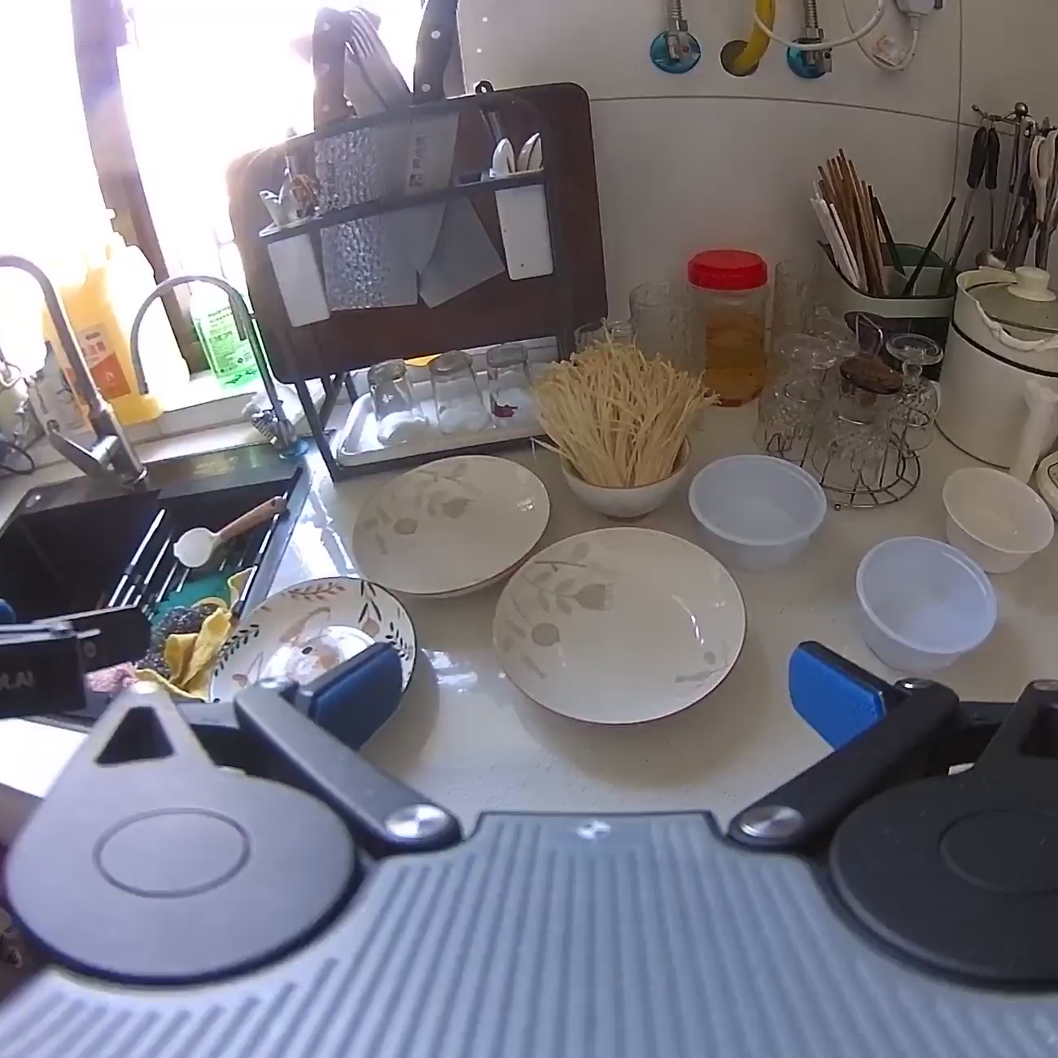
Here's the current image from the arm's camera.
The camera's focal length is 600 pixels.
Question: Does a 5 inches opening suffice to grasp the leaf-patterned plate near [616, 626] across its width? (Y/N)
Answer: N

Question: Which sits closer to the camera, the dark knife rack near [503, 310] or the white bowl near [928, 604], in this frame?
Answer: The white bowl, it seems.

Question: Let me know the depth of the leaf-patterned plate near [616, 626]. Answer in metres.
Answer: I'd say 0.456 metres.

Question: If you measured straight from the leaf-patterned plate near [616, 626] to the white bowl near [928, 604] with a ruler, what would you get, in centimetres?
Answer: They're about 26.1 centimetres apart.

